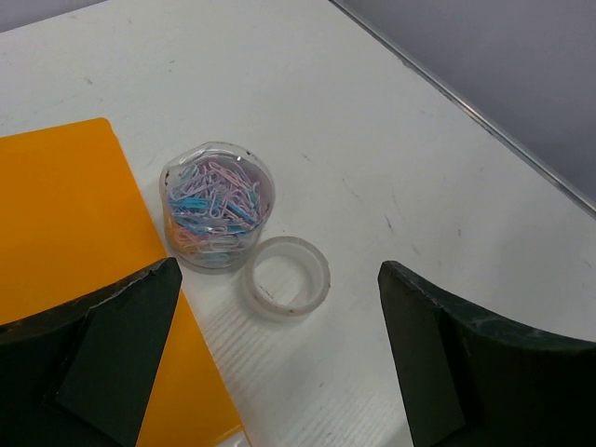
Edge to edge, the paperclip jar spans 5.8 cm.
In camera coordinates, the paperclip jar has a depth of 19.2 cm.
